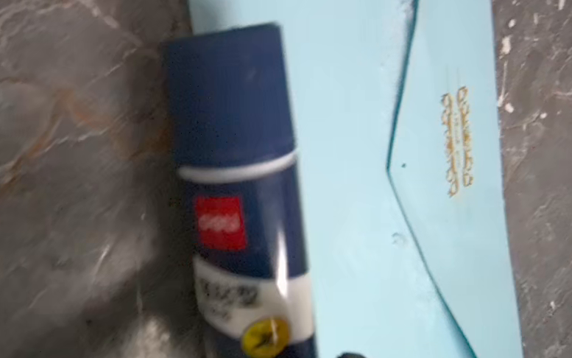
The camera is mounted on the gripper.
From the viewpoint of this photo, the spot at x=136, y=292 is eleven centimetres away.
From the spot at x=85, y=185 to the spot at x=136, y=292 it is three centimetres.
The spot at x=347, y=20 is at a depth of fourteen centimetres.
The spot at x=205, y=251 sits ten centimetres from the camera.
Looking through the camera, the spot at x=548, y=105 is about twenty-one centimetres away.
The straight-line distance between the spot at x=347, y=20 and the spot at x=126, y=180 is seven centimetres.
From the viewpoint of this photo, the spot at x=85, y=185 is ten centimetres away.
